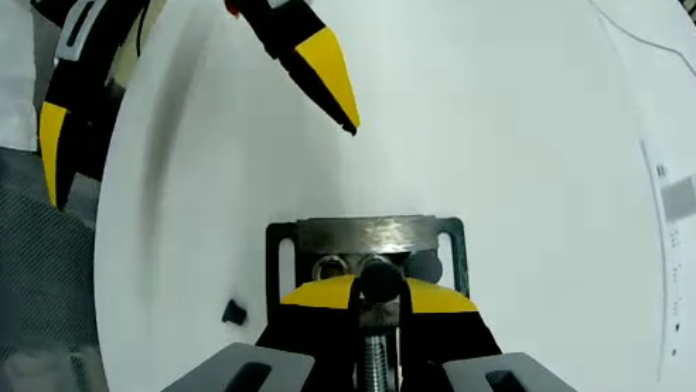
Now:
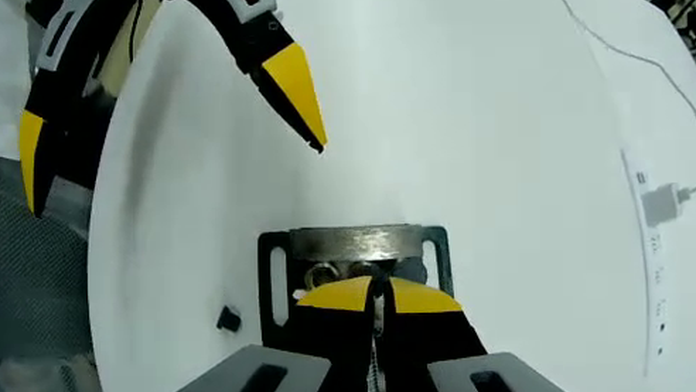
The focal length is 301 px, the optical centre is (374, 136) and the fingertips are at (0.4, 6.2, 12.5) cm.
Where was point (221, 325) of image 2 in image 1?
[226, 318]
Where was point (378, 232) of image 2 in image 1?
[390, 223]
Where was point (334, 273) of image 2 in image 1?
[343, 266]
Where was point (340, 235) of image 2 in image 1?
[350, 226]
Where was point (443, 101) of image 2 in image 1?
[463, 88]
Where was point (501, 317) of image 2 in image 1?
[515, 314]
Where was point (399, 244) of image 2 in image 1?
[413, 236]
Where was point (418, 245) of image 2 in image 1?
[433, 237]
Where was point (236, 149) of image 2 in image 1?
[251, 139]
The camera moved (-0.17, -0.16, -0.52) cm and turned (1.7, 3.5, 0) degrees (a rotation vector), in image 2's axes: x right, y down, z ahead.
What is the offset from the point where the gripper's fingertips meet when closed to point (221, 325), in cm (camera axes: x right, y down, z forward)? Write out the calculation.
In image 1: (226, 318)
Lens distortion: too large to triangulate
Depth ≈ 15.8 cm
Right of the camera ≈ -10.6 cm
Down from the camera ≈ 13.0 cm
From the fingertips = (right, down, depth) - fingertips = (-10.6, 13.0, 15.8) - (0.4, 6.2, 12.5) = (-11.0, 6.8, 3.3) cm
Between the fingers? no
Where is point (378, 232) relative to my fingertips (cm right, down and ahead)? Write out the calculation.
In image 1: (390, 223)
Lens distortion: small
With the camera's turn undone = (390, 223) rotated by (-1.7, -3.5, 0) degrees = (372, 233)
Parallax in x = 372 - 378 = -6 px, too small to triangulate
Depth ≈ 16.9 cm
Right of the camera ≈ 0.2 cm
Down from the camera ≈ 5.6 cm
From the fingertips = (right, down, depth) - fingertips = (0.2, 5.6, 16.9) - (0.4, 6.2, 12.5) = (-0.2, -0.6, 4.4) cm
Between the fingers? no
